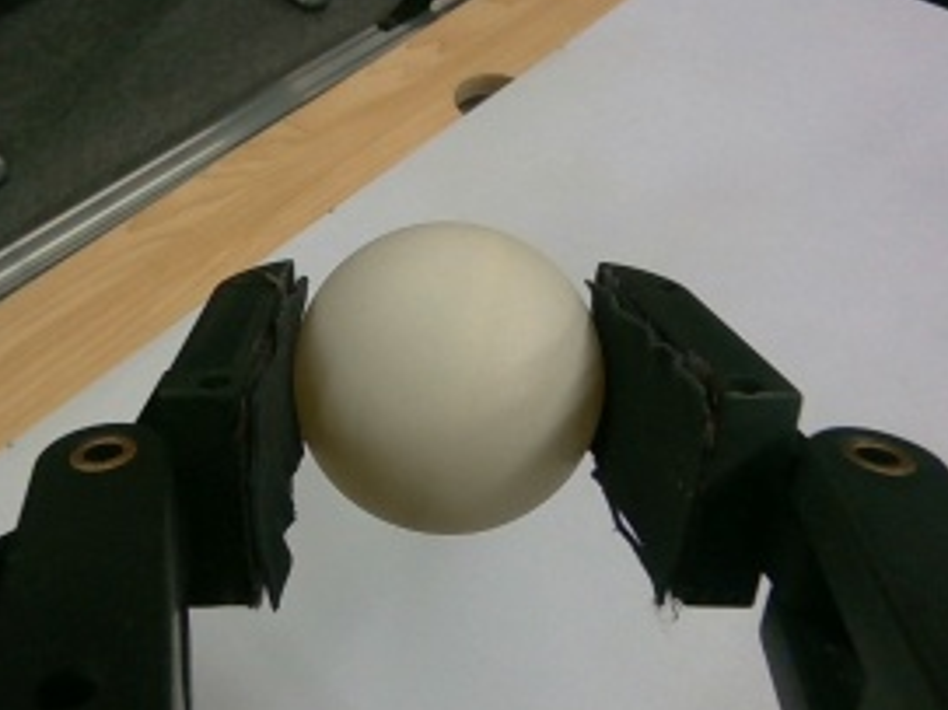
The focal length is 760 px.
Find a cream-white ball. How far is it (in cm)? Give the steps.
Pixel: (449, 375)
Opposite edges: (299, 377), (603, 377)
Apparent size = 603 − 299 = 304 px
Actual size ≈ 3.7 cm
Distance = focal length × actual size / apparent size = 760 × 3.7 / 304 = 9.2 cm
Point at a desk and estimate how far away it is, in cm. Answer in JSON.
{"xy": [141, 267], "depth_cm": 43.2}
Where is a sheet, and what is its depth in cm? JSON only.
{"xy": [858, 197], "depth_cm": 41.0}
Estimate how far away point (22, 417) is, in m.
0.380
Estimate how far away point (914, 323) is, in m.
0.363
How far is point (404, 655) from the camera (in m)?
0.288
